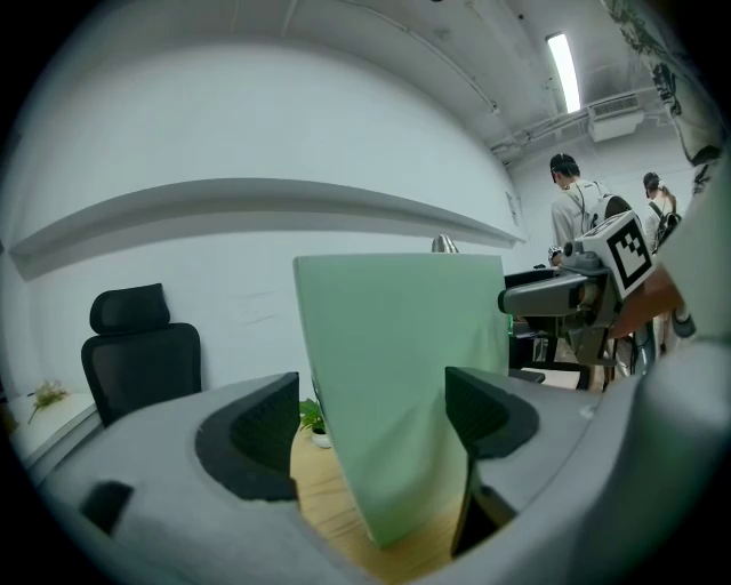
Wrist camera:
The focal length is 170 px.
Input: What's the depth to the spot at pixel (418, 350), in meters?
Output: about 0.072 m
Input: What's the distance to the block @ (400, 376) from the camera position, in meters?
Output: about 0.068 m
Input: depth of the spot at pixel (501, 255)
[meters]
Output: about 1.880 m
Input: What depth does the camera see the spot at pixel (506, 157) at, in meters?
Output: about 2.073 m
